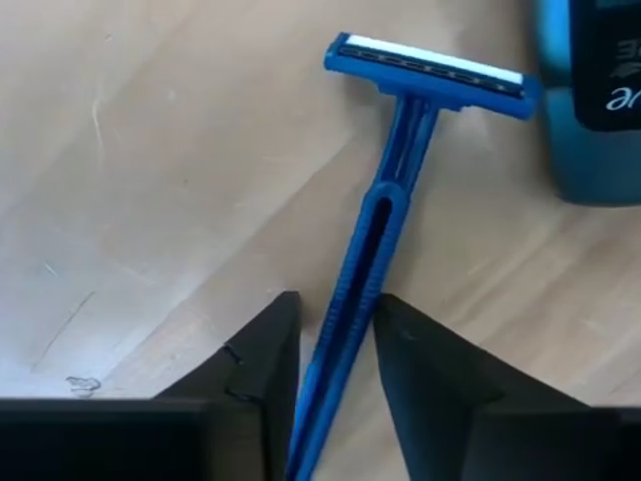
the dark blue-grey Dove bottle at (628,92)-the blue razor at (381,229) closer to camera	The dark blue-grey Dove bottle.
the spot at pixel (92,217) z distance from camera	8.9cm.
Euclidean the spot at pixel (485,372)–the blue razor at (381,229)	3.7cm.
the spot at pixel (470,218) camera range	9.9cm.
more remote of the spot at pixel (50,392) and the spot at pixel (485,372)	The spot at pixel (50,392).
the spot at pixel (55,282) depth estimate	9.1cm.
measured depth of the spot at pixel (54,28)	8.0cm.
depth of the spot at pixel (373,143)	9.3cm.
